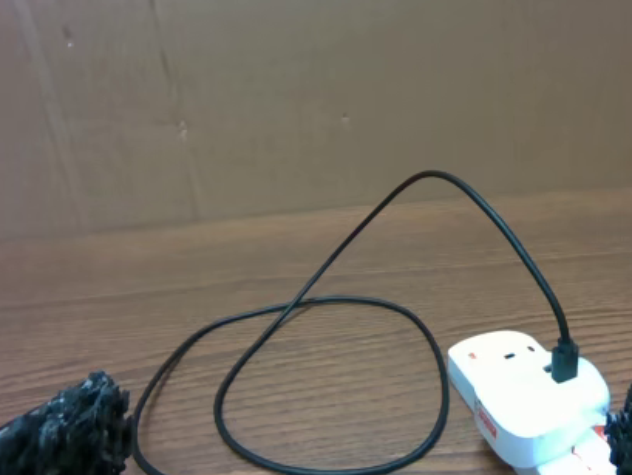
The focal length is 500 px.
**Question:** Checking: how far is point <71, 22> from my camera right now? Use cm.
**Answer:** 56.8 centimeters.

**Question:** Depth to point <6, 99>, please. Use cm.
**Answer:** 60.8 centimeters.

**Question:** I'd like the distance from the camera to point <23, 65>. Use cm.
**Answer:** 59.1 centimeters.

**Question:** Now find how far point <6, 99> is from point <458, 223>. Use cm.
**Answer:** 53.3 centimeters.

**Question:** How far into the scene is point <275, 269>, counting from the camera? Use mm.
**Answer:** 525 millimeters.

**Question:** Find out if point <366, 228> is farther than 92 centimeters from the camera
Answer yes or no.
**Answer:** No.

